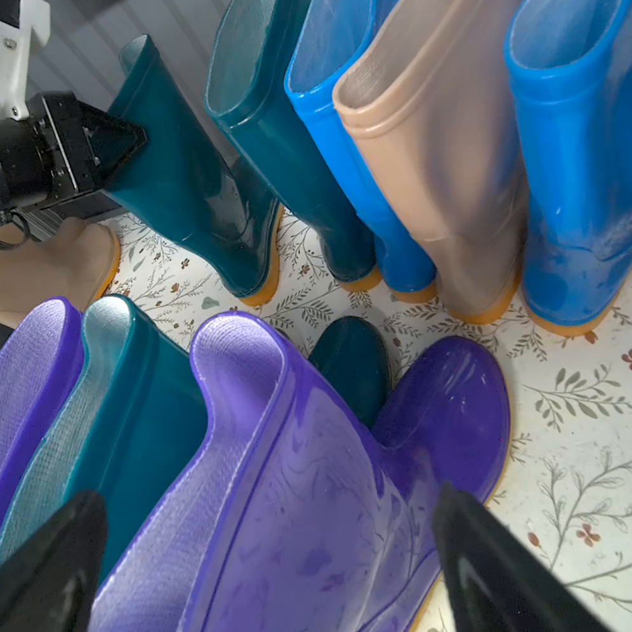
wrist view, how much up or down to line the jaws with the glossy purple rubber boot at (280, 556)? Give it in centimeters. Use a full sentence.
To bring the jaws onto the glossy purple rubber boot at (280, 556) vertically in the wrist view, the gripper should travel 6.3 cm down.
wrist view, how much up or down to line the jaws with the bright blue boot at (610, 128)? Give it in centimeters. Use a full sentence.
To bring the jaws onto the bright blue boot at (610, 128) vertically in the wrist view, the gripper should travel 5.7 cm up.
What is the forward (approach-axis) distance from the jaw tips to the paper-stuffed teal boot at (208, 205)? Give it in centimeters. Use a full sentence.
The fingertips would draw even with the paper-stuffed teal boot at (208, 205) after a forward move of 35.5 cm.
depth from camera for the glossy purple rubber boot at (280, 556)
Give it in centimeters. Use a full sentence.
From the viewpoint of this photo, the glossy purple rubber boot at (280, 556) is 15.0 cm away.
I need the approach-axis distance from the fingertips to the bright blue boot at (610, 128). Give it in centimeters. Use a full sentence.
Depth-wise, along the approach, the bright blue boot at (610, 128) lies in front of the fingers by 12.9 cm.
